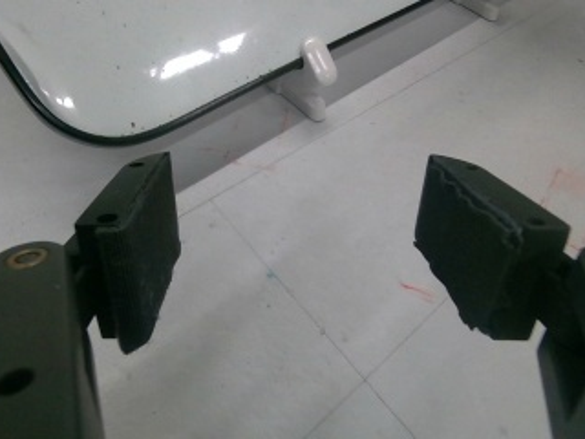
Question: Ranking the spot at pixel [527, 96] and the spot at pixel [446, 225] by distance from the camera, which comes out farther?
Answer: the spot at pixel [527, 96]

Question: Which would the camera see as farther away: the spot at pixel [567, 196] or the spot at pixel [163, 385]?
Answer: the spot at pixel [567, 196]

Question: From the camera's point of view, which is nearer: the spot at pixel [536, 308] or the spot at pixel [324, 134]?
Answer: the spot at pixel [536, 308]

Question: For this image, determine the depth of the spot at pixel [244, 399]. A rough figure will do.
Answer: 0.13 metres

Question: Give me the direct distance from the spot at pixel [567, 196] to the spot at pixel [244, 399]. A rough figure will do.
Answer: 0.18 metres

